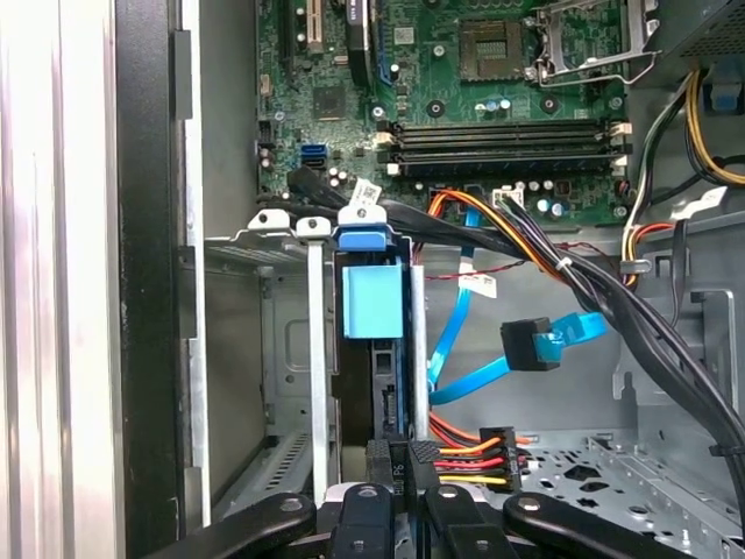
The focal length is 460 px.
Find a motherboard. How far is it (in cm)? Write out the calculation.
Pixel: (414, 98)
Opposite edges: (259, 112), (625, 112)
Span in pixels = 625 - 259 = 366 px
True span ≈ 24.3 cm
Depth = focal length × true span / span in pixels = 460 × 24.3 / 366 = 30.5 cm
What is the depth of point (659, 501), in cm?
21.9
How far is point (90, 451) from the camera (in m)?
0.333
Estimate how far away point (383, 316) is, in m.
0.166
